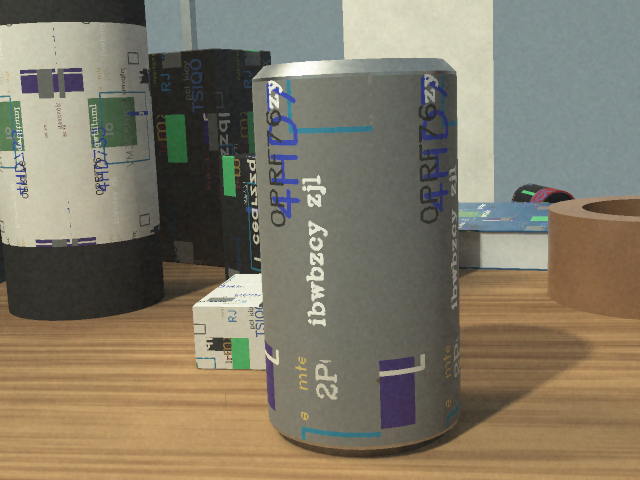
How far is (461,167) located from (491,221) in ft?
3.35

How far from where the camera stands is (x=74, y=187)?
1.460ft

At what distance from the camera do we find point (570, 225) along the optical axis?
43.5 centimetres

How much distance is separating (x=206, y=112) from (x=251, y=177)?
0.13m

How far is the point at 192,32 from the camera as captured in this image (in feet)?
9.76

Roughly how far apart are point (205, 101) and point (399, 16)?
1053 mm

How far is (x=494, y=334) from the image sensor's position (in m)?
0.40

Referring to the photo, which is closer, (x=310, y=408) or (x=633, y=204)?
(x=310, y=408)

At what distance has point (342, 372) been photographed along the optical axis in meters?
0.26

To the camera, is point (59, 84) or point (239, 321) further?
point (59, 84)

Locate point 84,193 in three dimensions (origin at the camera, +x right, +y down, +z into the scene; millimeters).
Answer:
(-123, -24, 447)

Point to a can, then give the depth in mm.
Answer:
(359, 251), 252 mm

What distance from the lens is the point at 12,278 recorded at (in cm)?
46.6

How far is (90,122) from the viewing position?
443 millimetres

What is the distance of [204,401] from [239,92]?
1.024ft

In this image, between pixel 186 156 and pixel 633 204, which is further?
pixel 186 156

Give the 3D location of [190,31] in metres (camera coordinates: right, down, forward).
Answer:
(-0.450, -0.724, 2.957)

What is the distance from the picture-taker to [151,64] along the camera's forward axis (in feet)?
1.95
